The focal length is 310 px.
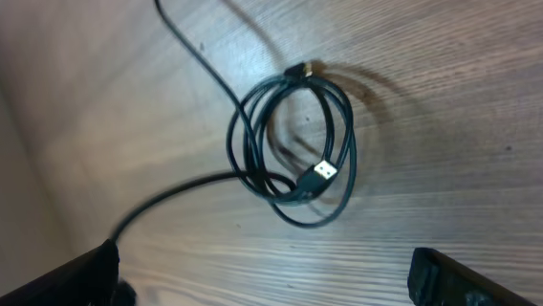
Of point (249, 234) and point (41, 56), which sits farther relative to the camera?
point (41, 56)

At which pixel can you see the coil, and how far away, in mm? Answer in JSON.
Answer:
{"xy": [295, 149], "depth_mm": 315}

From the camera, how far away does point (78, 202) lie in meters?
0.67

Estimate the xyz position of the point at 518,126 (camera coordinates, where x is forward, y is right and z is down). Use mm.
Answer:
(210, 168, -18)

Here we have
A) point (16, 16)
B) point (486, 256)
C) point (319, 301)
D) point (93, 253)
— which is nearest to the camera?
point (93, 253)

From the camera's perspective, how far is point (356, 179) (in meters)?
0.29

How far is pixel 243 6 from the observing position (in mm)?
298

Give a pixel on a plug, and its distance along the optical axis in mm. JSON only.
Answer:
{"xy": [321, 172], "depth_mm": 297}

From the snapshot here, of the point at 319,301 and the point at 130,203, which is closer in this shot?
the point at 319,301

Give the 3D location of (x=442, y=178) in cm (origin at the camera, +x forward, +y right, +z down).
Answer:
(24.7, 13.6, 2.0)

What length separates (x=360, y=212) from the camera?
0.971ft

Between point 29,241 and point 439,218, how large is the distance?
86.4 centimetres

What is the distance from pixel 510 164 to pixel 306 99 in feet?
0.54

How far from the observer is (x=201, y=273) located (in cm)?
48.0

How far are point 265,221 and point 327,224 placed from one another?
0.266ft

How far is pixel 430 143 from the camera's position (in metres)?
0.24

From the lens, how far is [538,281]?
232 millimetres

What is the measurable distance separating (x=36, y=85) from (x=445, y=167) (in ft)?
2.38

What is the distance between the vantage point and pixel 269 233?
37.2 centimetres
